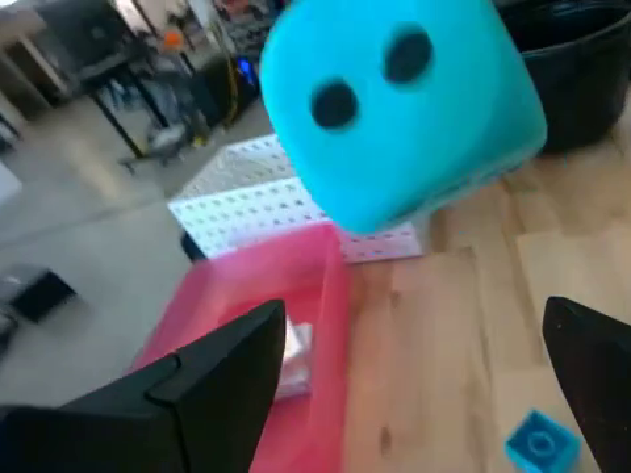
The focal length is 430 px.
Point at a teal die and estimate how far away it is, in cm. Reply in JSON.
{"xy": [402, 103], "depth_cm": 13.1}
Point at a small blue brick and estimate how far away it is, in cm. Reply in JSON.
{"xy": [542, 446], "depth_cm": 25.7}
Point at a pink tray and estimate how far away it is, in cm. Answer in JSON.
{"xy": [288, 268], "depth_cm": 48.6}
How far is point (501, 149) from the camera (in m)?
0.134
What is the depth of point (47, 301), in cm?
271.0
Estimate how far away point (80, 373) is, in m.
2.091
